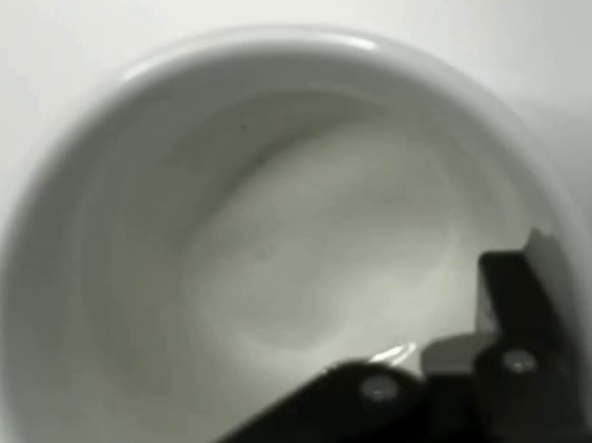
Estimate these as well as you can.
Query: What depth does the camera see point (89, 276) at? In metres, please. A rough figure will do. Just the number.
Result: 0.18
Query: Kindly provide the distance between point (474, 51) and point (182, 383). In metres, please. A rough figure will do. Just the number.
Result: 0.10
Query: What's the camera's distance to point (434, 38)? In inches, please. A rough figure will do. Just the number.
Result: 9
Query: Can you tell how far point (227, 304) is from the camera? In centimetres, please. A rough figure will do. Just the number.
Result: 22
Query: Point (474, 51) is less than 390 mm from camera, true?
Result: yes
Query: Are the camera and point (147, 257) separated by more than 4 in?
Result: yes
